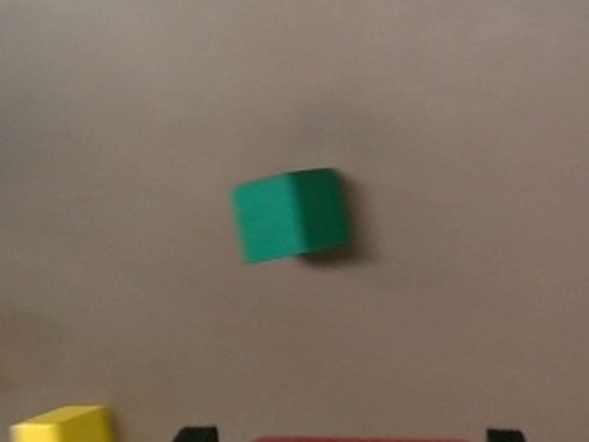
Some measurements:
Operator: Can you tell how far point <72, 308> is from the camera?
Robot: 27.4 in
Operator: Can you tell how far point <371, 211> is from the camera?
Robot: 20.3 in
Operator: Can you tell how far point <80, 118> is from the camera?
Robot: 26.2 in
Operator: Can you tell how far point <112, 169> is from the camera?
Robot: 25.6 in
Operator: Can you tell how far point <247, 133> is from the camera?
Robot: 22.4 in
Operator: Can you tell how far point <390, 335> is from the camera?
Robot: 20.4 in
